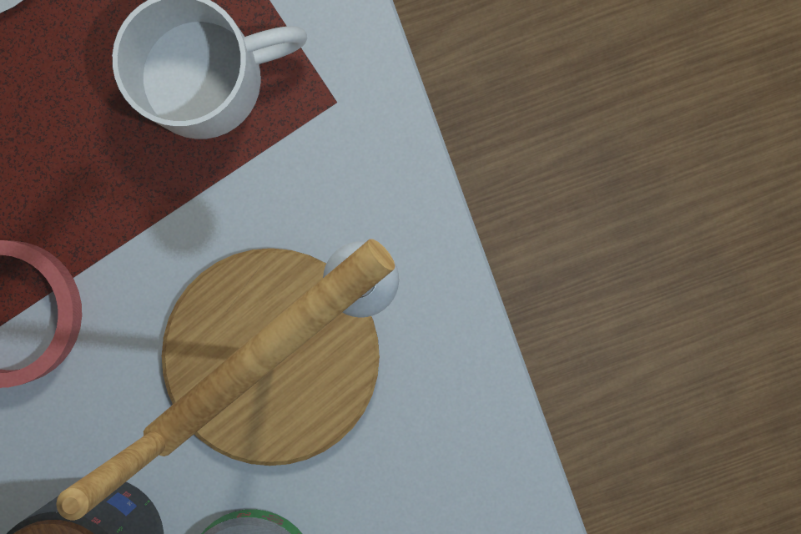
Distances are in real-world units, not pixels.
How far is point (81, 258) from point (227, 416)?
14.3 centimetres

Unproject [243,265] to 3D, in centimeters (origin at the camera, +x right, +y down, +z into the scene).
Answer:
(-10.2, -0.1, 83.1)

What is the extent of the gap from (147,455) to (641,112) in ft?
3.739

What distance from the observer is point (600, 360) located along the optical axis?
1466mm

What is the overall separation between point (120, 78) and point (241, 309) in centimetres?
16.8

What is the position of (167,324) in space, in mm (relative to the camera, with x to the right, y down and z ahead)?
(-152, 38, 834)

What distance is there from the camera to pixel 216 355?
832 mm

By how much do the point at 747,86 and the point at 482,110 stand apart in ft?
0.996

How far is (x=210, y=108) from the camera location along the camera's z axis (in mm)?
840

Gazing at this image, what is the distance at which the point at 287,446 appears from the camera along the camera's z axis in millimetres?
832

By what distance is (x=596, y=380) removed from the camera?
1.466m

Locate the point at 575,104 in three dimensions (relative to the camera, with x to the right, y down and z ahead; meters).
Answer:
(0.200, -0.186, 1.464)

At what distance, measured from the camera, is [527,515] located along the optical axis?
84.6cm

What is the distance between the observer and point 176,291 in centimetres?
84.5

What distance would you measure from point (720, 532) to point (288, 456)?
793mm

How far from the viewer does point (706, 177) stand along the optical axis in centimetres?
146.5

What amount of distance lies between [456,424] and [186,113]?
271 mm

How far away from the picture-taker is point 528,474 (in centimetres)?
84.6
